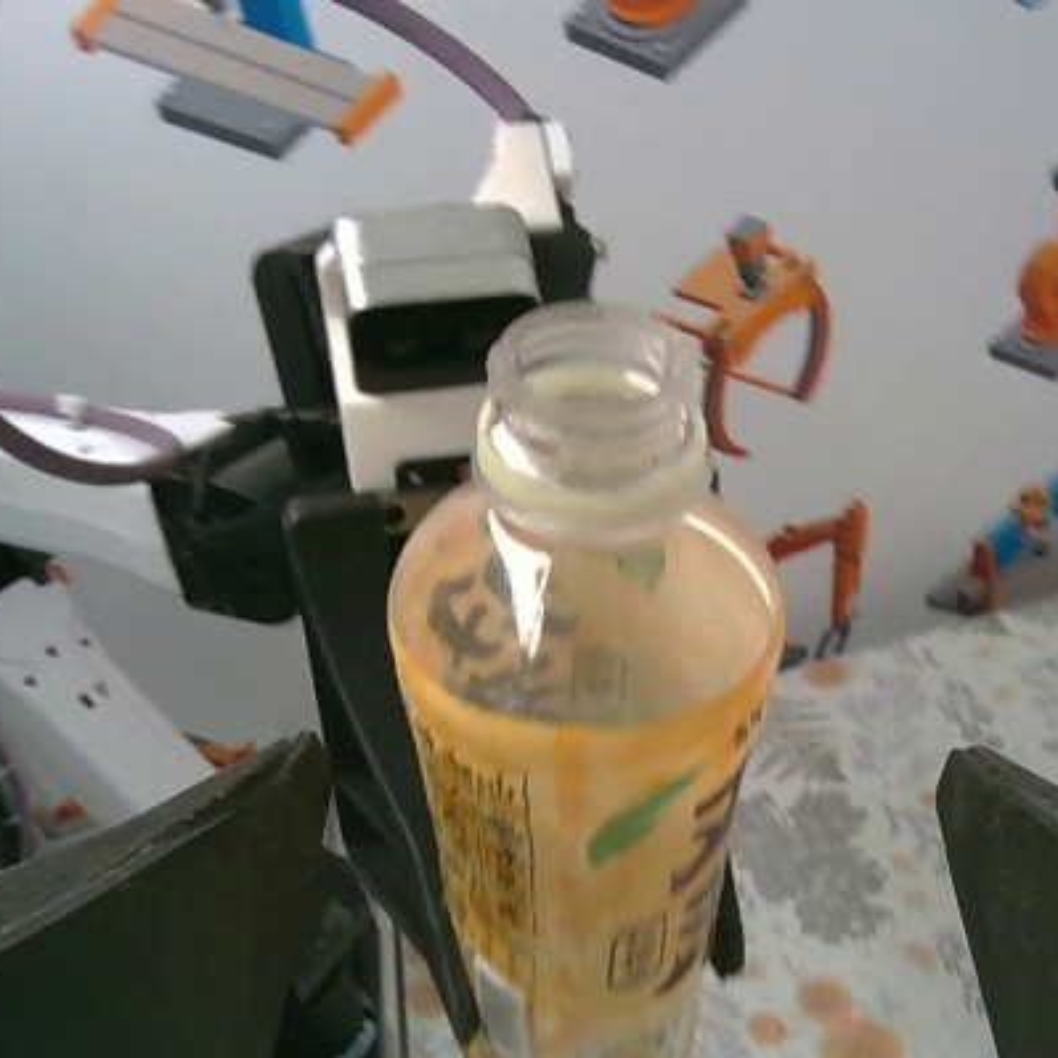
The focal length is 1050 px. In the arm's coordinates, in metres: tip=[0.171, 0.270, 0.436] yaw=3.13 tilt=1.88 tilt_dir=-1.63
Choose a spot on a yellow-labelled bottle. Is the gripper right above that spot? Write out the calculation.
Yellow-labelled bottle: at (589, 616)
Spot straight below the gripper: (632, 766)
Offset right in the picture ≈ -0.002 m
Offset up in the picture ≈ 0.005 m
Picture right, in the arm's axes = (cos(yaw), sin(yaw)) = (cos(3.13), sin(3.13)) = (-1.000, 0.012)
Picture up, in the arm's axes = (-sin(yaw), cos(yaw)) = (-0.012, -1.000)
Move = offset right × picture right + offset up × picture up = -0.002 × (-1.000, 0.012) + 0.005 × (-0.012, -1.000) = (0.002, -0.005) m
Target = tip + move = (0.171, 0.270) + (0.002, -0.005) = (0.173, 0.265) m
Distance to move = √(0.002² + (-0.005)²) = 0.005 m
Lined up (within 0.02 m)? 0.005 < 0.02, so yes
